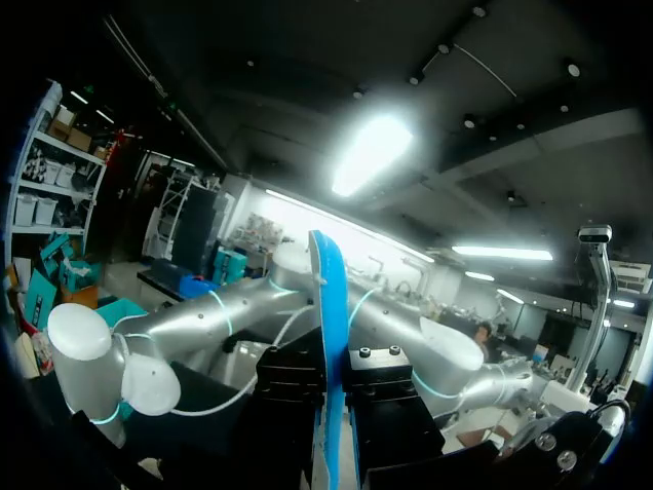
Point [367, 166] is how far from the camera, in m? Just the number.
2.73
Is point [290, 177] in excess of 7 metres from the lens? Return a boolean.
false
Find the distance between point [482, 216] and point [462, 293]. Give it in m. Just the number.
2.80
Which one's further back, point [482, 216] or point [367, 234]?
point [367, 234]
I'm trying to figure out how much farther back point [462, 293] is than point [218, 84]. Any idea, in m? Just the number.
2.88
